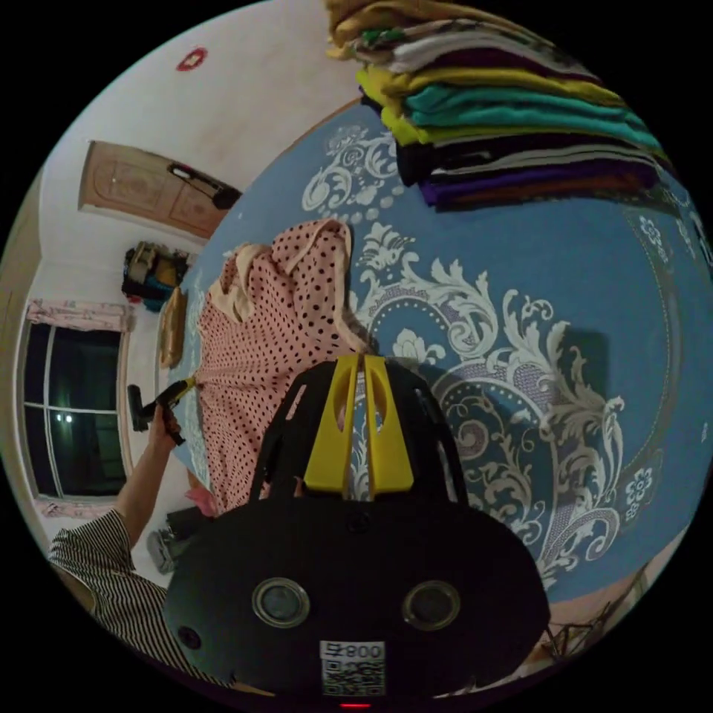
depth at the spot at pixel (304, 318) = 35.7 centimetres.
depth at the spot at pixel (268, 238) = 50.2 centimetres.
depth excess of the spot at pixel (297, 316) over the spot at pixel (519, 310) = 18.2 centimetres.
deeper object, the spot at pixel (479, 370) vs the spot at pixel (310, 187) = The spot at pixel (310, 187).
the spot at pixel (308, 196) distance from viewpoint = 42.4 centimetres.
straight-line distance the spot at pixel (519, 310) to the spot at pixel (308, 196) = 53.6 centimetres.
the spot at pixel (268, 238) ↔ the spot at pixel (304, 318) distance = 35.5 centimetres.
